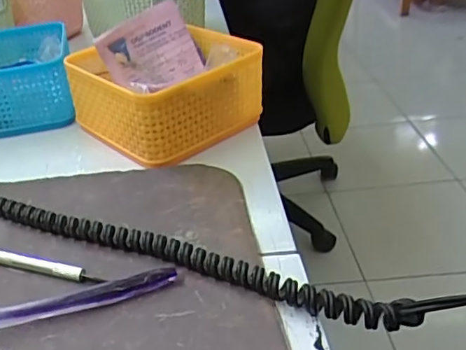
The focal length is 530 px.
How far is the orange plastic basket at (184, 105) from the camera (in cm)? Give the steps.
Edge pixels: (75, 117), (262, 76)
Real size ≈ 16.9 cm
Size in pixels = √((262 − 75)² + (117 − 76)²) = 191 px
Depth = focal length × real size ÷ size in pixels = 530 × 16.9 ÷ 191 = 46.9 cm
